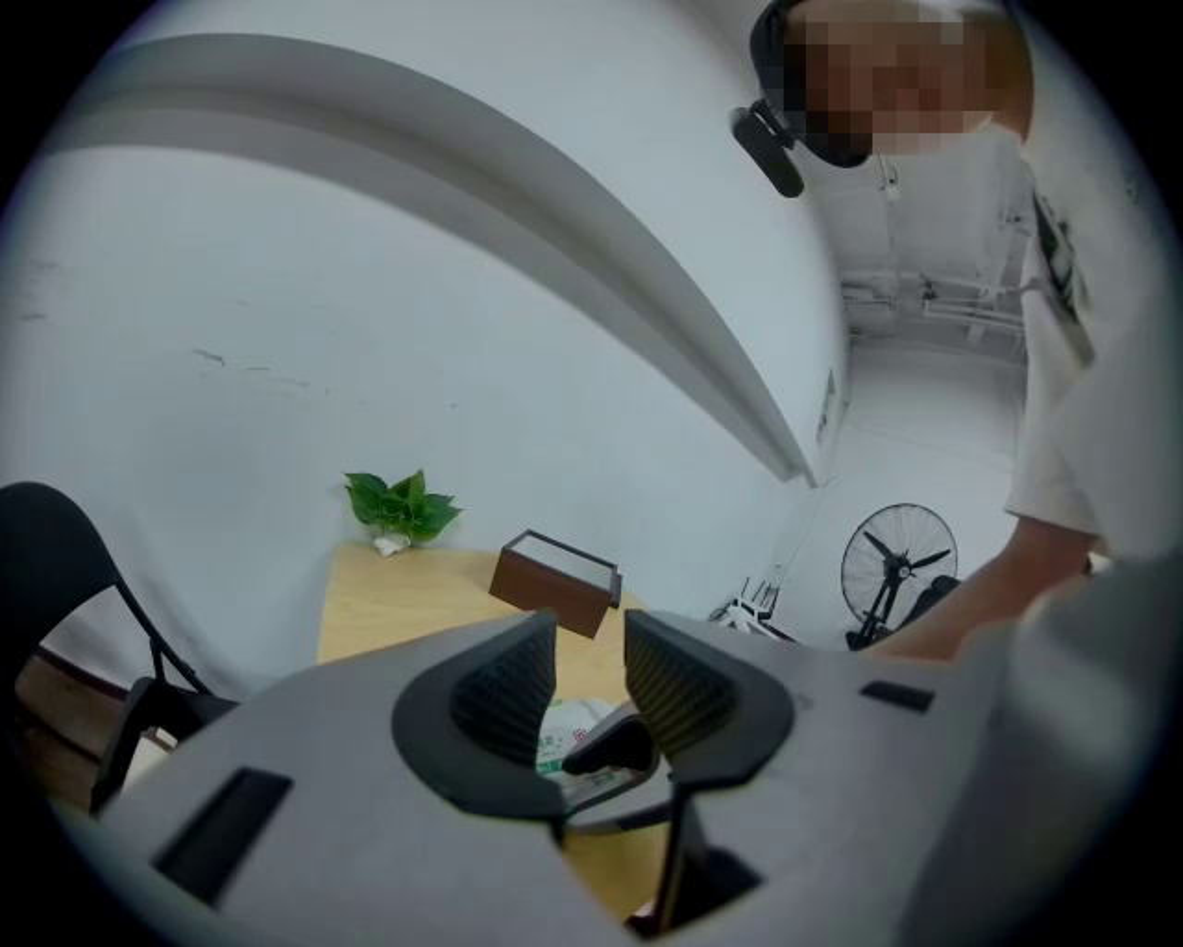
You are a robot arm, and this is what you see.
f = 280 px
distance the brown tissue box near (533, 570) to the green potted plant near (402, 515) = 0.24 m
